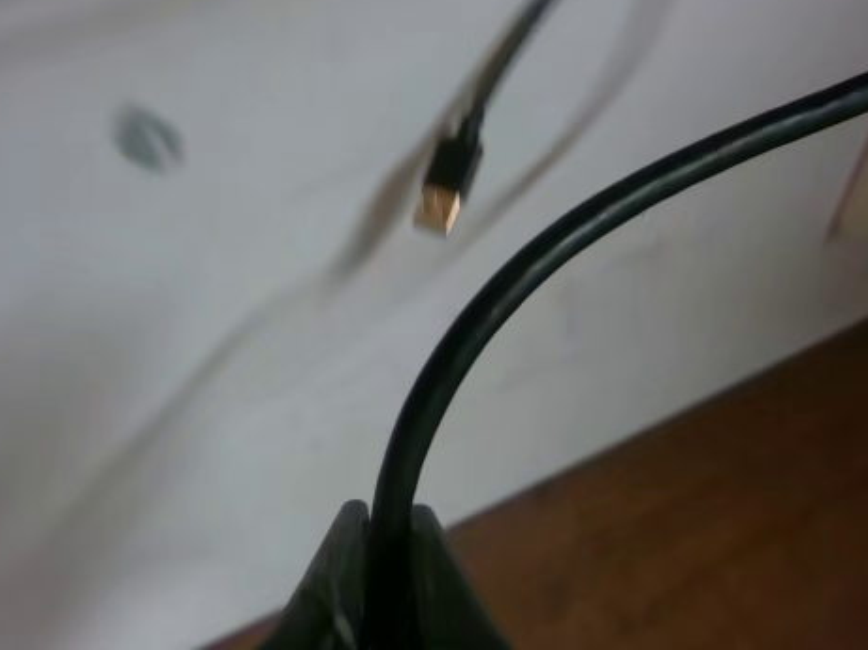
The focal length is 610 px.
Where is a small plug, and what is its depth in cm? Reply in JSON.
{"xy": [458, 153], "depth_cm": 22.9}
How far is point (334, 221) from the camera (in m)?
0.234
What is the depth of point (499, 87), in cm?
22.7
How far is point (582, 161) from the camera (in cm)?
26.5
